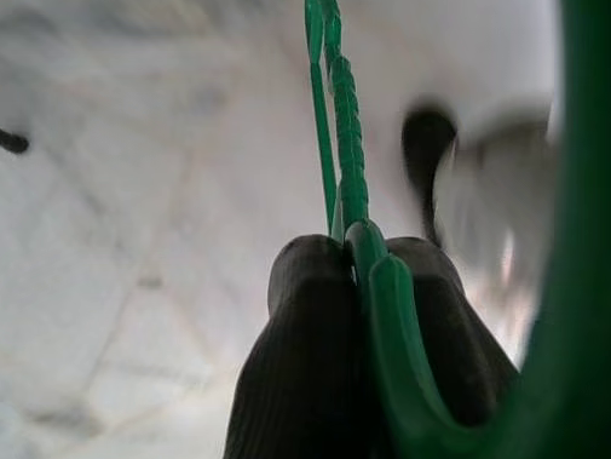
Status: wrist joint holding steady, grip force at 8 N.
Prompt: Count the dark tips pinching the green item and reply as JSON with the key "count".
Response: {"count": 2}

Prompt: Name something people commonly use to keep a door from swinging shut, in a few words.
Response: A rubber door wedge

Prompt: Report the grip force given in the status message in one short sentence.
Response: The grip force is 8 N.

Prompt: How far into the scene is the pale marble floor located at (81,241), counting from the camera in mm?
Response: 669mm, roughly.

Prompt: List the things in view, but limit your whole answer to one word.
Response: Gripper

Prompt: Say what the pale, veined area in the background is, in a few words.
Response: A marble-patterned surface

